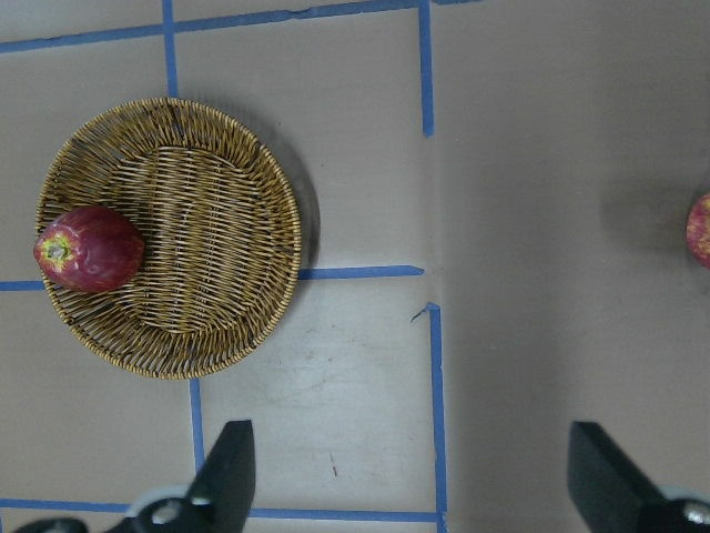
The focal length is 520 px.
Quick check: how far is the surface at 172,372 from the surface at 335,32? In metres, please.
roughly 0.339 m
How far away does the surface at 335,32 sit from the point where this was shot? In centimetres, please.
roughly 46.0 cm
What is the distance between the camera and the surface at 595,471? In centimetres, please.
roughly 12.0 cm
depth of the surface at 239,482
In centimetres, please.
roughly 12.1 cm
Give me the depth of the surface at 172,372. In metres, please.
roughly 0.471 m
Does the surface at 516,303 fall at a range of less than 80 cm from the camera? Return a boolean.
true
